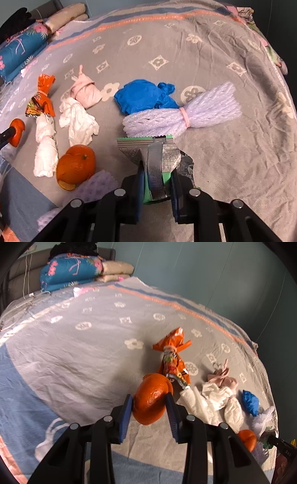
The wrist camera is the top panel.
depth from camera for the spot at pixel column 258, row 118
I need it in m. The camera is separated from the spot at pixel column 258, row 118 by 0.161 m.
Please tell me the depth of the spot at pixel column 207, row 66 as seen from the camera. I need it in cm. The z-distance from the camera to the spot at pixel column 207, row 66 is 24.6 cm.
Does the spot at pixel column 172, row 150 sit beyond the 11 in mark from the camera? nope
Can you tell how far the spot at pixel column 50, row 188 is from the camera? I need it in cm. In this image, the depth of the spot at pixel column 50, row 188 is roughly 16.8 cm.
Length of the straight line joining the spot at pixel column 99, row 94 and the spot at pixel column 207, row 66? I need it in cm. Between the spot at pixel column 99, row 94 and the spot at pixel column 207, row 66, the distance is 21.4 cm.
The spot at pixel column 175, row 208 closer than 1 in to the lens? nope
